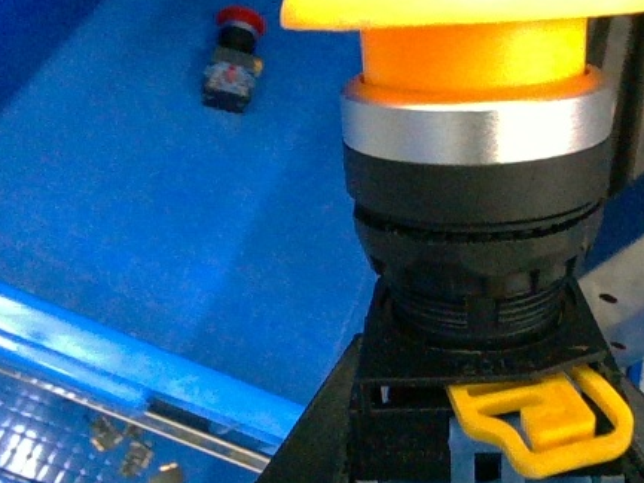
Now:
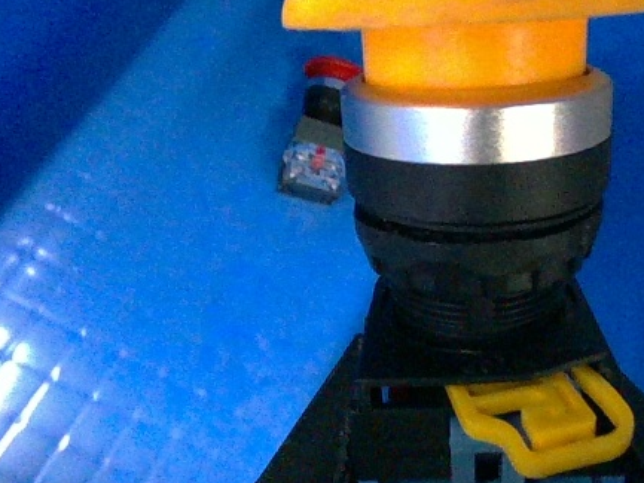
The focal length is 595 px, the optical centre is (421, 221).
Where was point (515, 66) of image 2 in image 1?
moved
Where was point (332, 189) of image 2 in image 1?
[242, 93]
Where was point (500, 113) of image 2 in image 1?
moved
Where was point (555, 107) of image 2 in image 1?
moved
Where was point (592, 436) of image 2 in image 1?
on the gripper
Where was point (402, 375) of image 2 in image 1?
on the gripper
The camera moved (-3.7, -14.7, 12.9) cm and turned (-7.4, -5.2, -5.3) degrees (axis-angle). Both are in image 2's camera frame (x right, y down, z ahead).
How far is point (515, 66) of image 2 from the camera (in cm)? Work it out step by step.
Same point in image 1: it moved, so can't triangulate
Depth ~ 6.3 cm
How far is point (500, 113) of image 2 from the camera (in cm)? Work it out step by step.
Same point in image 1: it moved, so can't triangulate
Depth ~ 6.1 cm
